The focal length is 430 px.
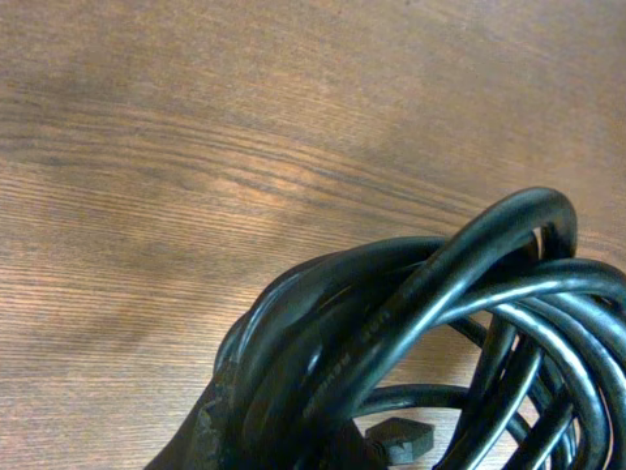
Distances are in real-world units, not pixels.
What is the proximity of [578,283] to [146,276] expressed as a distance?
205mm

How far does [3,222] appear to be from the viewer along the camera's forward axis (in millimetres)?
199

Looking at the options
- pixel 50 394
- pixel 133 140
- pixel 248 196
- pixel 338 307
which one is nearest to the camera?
pixel 338 307

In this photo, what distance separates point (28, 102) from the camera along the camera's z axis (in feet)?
0.68

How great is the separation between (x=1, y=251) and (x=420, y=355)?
10.75 inches

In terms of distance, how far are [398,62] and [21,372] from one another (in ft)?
1.03

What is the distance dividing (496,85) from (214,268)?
0.29 meters

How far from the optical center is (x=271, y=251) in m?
0.27

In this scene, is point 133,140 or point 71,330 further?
point 133,140

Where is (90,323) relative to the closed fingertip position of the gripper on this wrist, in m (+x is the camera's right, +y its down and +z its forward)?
(-0.109, 0.013, 0.120)

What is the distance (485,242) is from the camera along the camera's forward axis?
74 millimetres

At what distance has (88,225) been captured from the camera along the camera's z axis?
21.7 cm

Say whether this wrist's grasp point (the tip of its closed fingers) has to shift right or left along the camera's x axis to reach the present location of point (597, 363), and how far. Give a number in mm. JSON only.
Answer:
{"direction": "right", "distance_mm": 68}

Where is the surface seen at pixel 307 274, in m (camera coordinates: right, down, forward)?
(-0.001, 0.007, 0.079)

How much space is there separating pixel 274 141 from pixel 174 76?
0.07 meters

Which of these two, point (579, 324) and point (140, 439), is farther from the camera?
point (140, 439)

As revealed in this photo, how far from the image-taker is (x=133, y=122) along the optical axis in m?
0.23

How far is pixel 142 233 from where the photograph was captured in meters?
0.23

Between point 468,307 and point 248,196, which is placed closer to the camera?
point 468,307

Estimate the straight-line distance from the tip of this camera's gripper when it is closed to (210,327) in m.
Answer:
0.16

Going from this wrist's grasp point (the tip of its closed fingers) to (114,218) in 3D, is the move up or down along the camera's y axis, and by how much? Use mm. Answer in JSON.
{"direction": "up", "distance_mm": 43}

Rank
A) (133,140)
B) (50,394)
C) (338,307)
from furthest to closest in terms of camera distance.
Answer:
(133,140) → (50,394) → (338,307)

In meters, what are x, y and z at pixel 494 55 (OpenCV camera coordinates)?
(0.155, -0.154, 0.376)

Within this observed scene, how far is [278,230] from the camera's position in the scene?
26.9cm

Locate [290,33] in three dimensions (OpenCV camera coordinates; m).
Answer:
(-0.016, -0.135, 0.283)

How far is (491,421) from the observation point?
0.338 feet

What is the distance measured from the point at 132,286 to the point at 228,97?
128 mm
